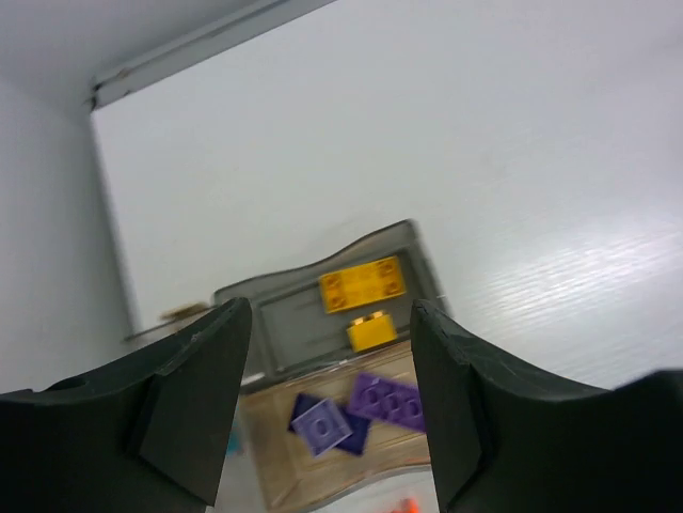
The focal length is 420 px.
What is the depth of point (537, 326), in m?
0.33
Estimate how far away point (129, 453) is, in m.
0.07
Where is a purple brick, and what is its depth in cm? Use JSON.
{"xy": [385, 400], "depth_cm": 31.5}
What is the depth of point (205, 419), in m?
0.11
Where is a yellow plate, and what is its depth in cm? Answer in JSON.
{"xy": [366, 283], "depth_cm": 33.7}
